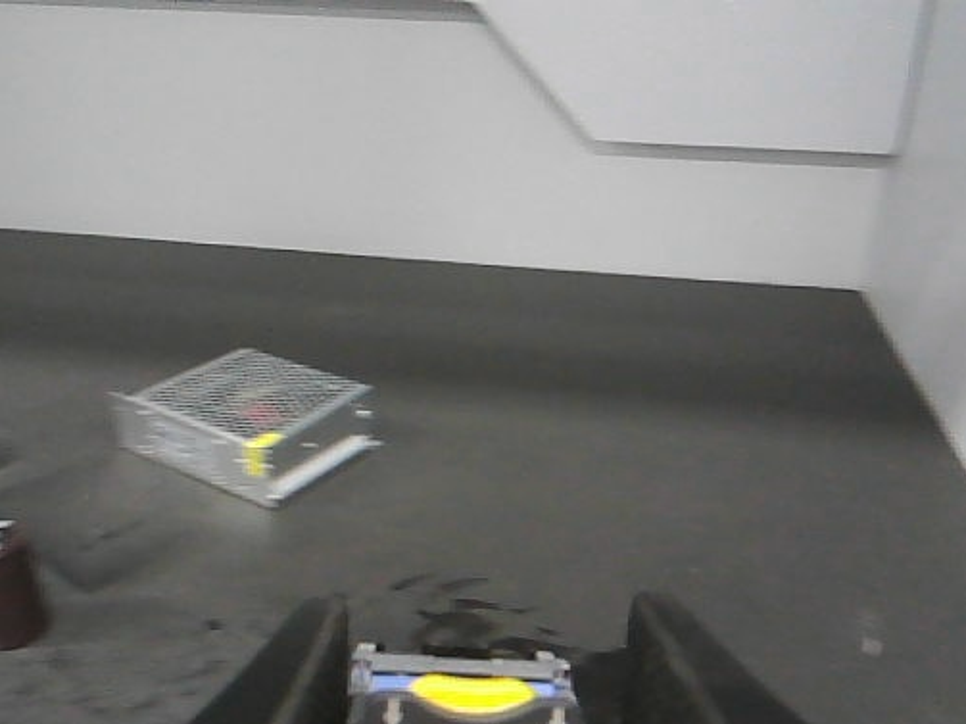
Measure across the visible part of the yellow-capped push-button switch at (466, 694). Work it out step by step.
True size ≈ 1.4 cm
Edges: (411, 691), (534, 698)
Size in the image = sqrt((534 - 411)^2 + (698 - 691)^2) = 123 px
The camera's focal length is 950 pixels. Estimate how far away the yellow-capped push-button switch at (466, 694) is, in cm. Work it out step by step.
Depth = focal length * true size / size in the image = 950 * 1.4 / 123 = 10.8 cm
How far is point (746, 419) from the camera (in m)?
0.66
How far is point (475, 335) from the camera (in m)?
0.79
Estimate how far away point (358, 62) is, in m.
0.88
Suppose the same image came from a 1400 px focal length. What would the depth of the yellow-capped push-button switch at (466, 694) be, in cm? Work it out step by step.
Depth = focal length * true size / size in the image = 1400 * 1.4 / 123 = 15.9 cm
